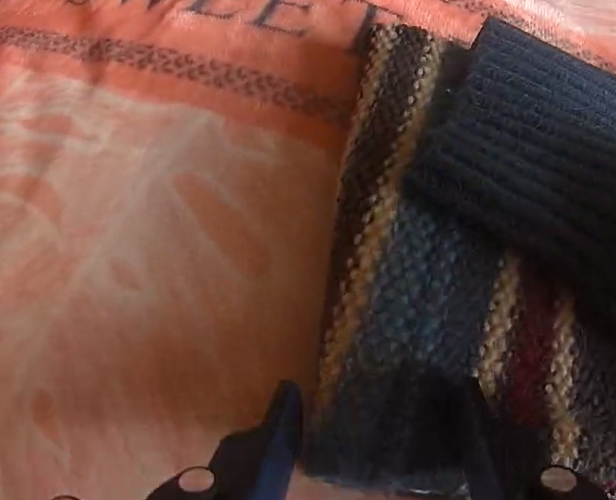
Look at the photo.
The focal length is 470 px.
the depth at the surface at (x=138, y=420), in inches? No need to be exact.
5in
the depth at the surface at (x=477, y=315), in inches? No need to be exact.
5in
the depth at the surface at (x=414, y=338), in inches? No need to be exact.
5in
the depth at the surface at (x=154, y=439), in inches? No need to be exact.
5in
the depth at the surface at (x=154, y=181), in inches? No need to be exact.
6in
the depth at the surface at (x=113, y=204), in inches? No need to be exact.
6in
